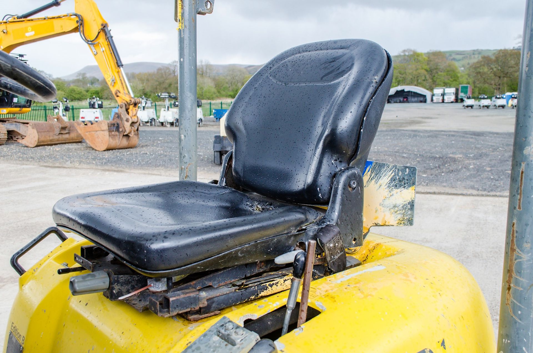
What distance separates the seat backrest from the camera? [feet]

4.8 ft

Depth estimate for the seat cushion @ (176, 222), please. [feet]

4.5 ft

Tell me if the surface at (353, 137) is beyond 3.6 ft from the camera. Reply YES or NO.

YES

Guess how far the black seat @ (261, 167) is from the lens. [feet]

4.9 ft

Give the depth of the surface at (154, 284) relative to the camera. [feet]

4.4 ft

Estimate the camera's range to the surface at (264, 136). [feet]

4.9 ft

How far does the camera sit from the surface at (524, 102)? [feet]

4.6 ft

